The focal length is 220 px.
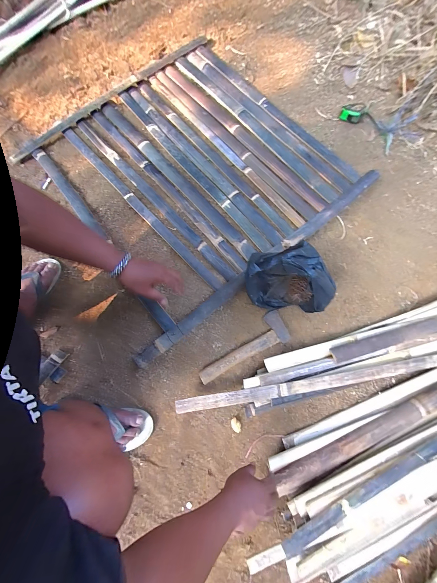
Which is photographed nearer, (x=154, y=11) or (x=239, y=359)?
(x=239, y=359)

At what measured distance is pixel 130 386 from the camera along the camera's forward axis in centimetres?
61.0

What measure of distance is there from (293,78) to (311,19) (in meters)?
0.326

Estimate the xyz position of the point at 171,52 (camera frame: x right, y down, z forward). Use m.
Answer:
(-0.190, -0.954, 0.890)

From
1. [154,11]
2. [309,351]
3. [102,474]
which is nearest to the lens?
[102,474]

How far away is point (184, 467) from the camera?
0.569 meters

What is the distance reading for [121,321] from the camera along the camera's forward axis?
64.6 centimetres

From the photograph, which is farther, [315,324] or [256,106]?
[256,106]

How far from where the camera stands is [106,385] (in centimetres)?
60.8

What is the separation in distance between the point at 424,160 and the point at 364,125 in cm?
24.1

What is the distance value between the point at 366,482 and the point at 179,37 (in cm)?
159.2

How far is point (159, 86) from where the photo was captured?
0.856 meters

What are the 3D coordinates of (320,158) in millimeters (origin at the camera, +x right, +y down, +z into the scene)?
(355, -464, 775)

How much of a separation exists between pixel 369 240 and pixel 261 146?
482 mm

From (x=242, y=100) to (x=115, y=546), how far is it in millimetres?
1158

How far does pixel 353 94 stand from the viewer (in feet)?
2.799

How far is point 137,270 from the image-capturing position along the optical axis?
0.466 meters

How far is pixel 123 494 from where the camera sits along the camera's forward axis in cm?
25.3

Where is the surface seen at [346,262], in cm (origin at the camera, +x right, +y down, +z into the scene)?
(39.5, -8.9, 68.8)

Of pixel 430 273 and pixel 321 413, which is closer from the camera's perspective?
pixel 321 413

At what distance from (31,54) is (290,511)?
5.800 ft

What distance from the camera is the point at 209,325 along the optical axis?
0.638 meters

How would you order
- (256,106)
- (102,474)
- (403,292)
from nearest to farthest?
(102,474), (403,292), (256,106)
